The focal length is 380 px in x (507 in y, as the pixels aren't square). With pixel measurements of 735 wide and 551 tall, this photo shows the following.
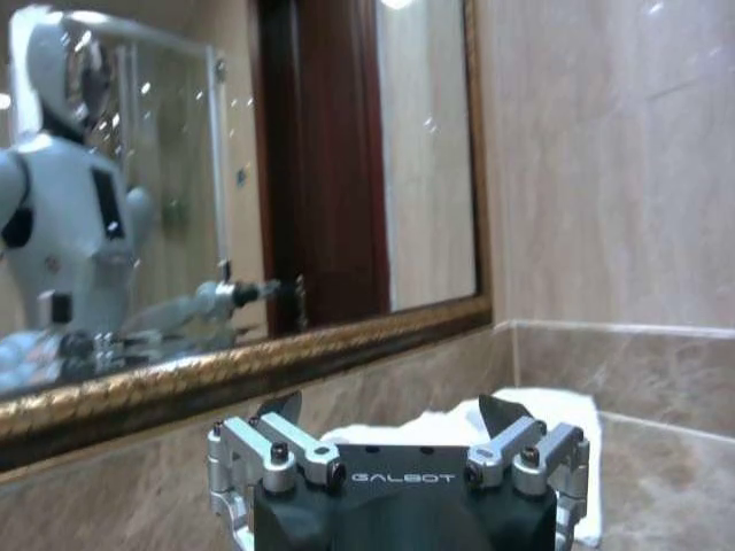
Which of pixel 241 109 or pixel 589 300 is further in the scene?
pixel 241 109

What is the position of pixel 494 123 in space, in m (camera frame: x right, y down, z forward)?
(0.266, -0.254, 0.809)

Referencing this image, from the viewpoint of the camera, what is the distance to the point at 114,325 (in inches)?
34.75

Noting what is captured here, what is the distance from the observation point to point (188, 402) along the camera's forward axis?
0.369m

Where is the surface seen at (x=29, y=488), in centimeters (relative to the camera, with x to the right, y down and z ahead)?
(-27.2, 12.5, 29.6)

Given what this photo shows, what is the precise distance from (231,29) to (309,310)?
109.2cm

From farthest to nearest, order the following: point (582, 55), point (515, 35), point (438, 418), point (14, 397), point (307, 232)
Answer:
point (307, 232) → point (515, 35) → point (582, 55) → point (438, 418) → point (14, 397)

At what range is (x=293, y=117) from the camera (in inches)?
63.73

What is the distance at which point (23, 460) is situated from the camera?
29.3 cm

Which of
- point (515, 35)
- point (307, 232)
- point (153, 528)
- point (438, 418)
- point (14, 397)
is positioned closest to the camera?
point (14, 397)

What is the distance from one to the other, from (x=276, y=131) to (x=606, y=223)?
1.315 metres

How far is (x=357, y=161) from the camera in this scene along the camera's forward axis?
1305mm

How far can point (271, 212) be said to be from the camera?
5.167 ft

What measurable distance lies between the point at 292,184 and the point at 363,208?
0.490 metres

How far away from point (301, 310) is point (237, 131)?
723 mm

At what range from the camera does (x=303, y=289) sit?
1602 mm

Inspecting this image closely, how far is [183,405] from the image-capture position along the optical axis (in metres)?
0.367

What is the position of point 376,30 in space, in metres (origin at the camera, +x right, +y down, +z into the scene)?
(0.012, -0.533, 1.064)

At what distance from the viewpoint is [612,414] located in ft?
2.120

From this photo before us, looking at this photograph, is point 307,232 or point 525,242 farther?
point 307,232

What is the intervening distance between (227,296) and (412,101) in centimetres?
67.0

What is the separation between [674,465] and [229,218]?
5.906 ft

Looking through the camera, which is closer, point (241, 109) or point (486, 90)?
point (486, 90)
